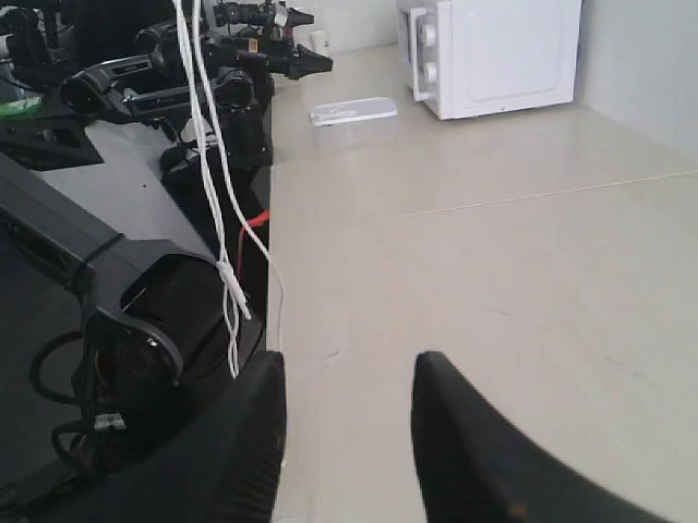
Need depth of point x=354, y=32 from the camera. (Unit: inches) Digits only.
79.4

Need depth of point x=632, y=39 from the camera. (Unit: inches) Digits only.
39.1

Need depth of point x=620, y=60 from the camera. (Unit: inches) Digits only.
40.8

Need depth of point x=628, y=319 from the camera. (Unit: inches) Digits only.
23.1

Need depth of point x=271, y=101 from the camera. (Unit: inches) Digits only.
58.7

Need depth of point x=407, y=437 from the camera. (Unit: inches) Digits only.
19.1

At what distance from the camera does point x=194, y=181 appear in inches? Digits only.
47.7

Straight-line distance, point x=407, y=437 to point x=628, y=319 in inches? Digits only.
11.2

